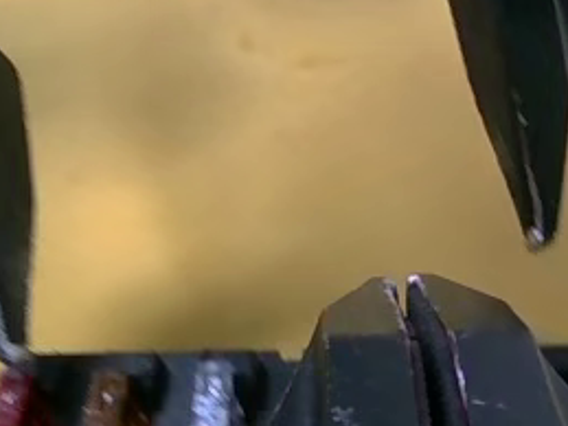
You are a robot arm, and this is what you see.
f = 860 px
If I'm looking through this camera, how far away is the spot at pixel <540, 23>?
11.5 centimeters
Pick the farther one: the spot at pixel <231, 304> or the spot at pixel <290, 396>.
the spot at pixel <231, 304>
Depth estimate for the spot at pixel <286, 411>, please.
7.1 centimeters
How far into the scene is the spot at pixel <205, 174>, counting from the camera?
19.4 centimeters
